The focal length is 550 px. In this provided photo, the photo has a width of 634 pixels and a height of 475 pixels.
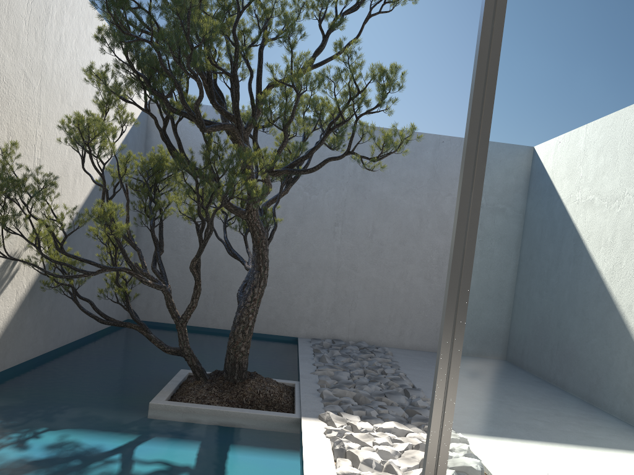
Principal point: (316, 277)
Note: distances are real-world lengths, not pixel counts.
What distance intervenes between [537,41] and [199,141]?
243 inches

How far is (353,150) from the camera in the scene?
121 inches

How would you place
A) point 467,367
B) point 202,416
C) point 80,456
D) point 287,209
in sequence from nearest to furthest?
point 467,367, point 80,456, point 202,416, point 287,209

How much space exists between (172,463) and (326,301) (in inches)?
170

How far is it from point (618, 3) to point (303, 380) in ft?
13.0

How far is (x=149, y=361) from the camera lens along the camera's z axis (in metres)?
4.93

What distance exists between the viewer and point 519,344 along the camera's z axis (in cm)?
108

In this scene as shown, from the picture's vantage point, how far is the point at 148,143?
22.2 feet

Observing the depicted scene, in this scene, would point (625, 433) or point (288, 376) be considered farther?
point (288, 376)

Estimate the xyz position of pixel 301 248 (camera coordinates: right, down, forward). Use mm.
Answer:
(-199, -356, 6902)

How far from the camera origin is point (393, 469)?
283 cm

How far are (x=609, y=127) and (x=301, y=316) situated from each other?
5988mm

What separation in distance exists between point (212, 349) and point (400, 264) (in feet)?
8.63

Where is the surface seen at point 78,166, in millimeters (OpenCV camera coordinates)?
(-2100, -981, 4832)

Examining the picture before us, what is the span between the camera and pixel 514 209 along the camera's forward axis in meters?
1.06

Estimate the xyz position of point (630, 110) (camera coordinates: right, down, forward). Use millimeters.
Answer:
(609, -324, 1063)

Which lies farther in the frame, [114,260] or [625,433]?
[114,260]

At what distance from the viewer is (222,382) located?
3937mm

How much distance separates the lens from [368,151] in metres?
6.88

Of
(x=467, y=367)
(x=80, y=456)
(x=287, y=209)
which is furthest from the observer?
(x=287, y=209)

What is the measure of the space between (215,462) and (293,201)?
446cm

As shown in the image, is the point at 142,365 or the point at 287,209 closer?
the point at 142,365

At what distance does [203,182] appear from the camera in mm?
3300
